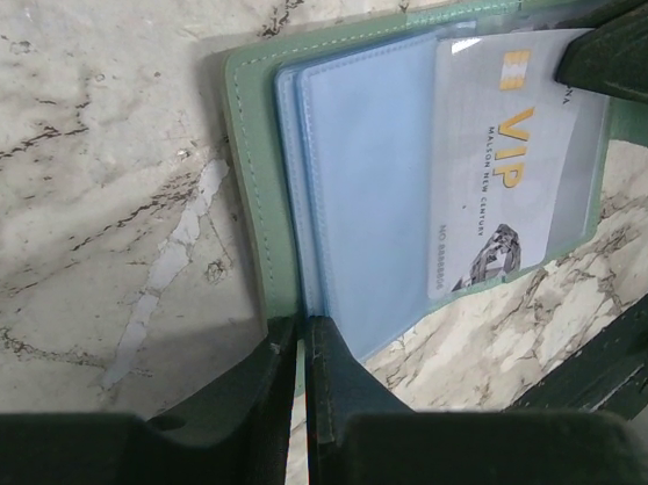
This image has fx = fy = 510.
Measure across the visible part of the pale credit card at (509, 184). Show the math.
True size ≈ 8.6 cm
Endpoints: (505, 276), (517, 33)
Apparent size = √((517 − 505)² + (276 − 33)²) = 243 px
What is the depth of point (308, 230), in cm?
13.7
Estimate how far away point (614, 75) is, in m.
0.15
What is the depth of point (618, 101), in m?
0.18
